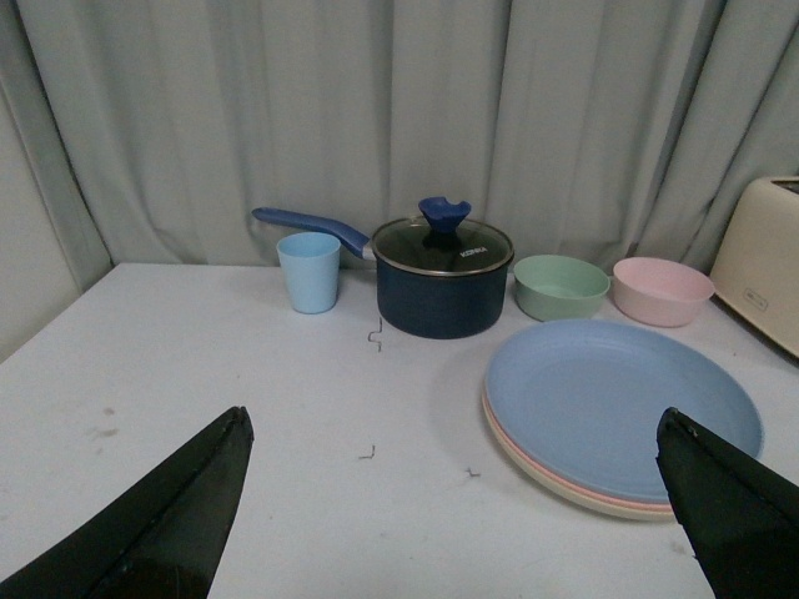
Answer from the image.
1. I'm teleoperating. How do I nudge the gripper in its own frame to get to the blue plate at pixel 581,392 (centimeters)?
17.0 cm to the right, 24.7 cm down, 30.2 cm forward.
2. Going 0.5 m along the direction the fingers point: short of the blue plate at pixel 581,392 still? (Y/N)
N.
